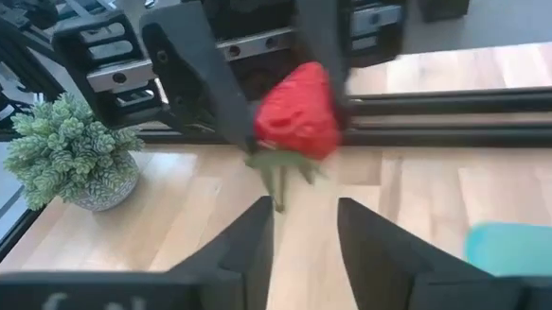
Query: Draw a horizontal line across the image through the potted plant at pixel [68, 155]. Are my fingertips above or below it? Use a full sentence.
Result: In the image, the fingertips are below the potted plant at pixel [68, 155].
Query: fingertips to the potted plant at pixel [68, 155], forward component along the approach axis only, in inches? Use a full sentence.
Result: Along the tool axis, the potted plant at pixel [68, 155] sits beyond the tool tip by 8.1 in.
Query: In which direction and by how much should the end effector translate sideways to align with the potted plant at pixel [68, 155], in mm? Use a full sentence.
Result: To line the gripper up with the potted plant at pixel [68, 155], it needs to move 225 mm to the left.
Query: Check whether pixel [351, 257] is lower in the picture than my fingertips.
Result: Yes.
